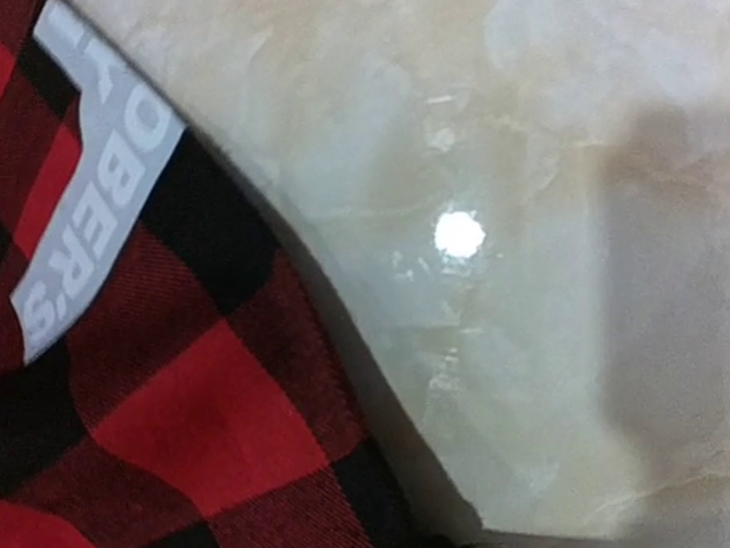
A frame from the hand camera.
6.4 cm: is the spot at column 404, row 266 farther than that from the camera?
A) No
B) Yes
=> B
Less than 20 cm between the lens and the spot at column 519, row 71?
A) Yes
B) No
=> A
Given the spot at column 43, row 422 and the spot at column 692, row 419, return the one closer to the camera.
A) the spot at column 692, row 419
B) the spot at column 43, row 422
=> A
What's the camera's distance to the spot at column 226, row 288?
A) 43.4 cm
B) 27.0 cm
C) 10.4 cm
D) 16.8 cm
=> C
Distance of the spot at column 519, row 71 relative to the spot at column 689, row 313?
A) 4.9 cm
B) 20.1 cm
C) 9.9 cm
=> A
